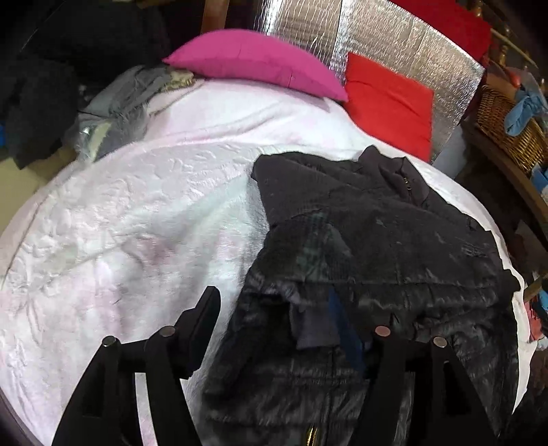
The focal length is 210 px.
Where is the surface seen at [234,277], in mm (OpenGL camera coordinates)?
(-33, -36, -177)

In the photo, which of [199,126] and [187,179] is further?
[199,126]

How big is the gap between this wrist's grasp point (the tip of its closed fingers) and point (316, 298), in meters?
0.04

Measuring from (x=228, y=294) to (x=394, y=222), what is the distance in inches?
7.16

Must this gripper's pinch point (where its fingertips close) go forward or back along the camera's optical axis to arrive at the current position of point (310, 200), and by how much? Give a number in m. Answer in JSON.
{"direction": "forward", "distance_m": 0.073}

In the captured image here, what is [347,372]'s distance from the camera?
0.441 ft

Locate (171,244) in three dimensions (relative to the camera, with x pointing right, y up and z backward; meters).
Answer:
(-0.098, -0.009, -0.186)

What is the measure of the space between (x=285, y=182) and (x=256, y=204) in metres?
0.04

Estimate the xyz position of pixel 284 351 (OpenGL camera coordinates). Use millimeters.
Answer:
(9, -86, -138)

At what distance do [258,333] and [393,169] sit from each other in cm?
37.8

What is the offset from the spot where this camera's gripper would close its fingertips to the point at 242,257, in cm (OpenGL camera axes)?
(-2.7, 1.5, -6.1)

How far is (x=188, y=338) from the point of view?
70mm

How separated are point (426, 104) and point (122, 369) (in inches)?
39.05

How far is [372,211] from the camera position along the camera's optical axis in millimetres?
205

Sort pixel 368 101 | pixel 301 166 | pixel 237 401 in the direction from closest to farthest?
pixel 237 401 < pixel 301 166 < pixel 368 101

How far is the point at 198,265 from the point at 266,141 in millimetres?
284

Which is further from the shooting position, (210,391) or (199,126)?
(199,126)

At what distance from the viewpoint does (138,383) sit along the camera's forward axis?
107 millimetres

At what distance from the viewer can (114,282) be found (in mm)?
153

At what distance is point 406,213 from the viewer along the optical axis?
22.1cm

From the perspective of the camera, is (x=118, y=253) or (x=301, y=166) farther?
(x=301, y=166)

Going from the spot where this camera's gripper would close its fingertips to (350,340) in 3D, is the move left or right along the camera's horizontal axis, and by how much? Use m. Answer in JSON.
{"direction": "right", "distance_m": 0.033}

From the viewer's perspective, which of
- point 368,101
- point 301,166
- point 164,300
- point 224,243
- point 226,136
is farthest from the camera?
point 368,101

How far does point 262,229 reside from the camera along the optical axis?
0.711 ft

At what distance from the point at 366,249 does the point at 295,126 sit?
0.32 meters

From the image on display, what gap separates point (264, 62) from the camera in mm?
323

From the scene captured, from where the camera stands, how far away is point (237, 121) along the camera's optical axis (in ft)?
1.23
